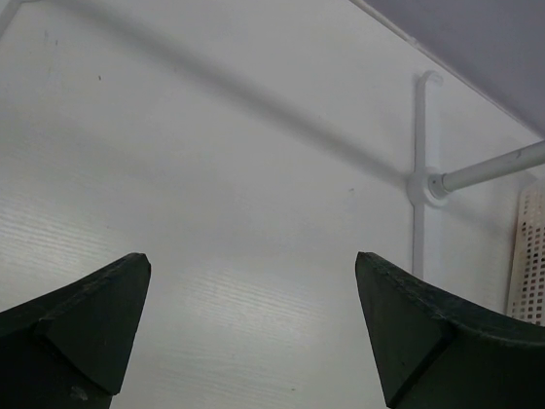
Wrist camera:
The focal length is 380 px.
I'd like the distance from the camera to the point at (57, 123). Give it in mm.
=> 342 mm
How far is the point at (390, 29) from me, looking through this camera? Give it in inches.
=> 23 in
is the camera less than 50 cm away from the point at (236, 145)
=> yes
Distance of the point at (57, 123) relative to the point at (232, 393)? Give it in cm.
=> 30 cm
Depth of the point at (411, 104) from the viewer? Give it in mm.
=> 573 mm
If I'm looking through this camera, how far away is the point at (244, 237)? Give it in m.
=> 0.40 m
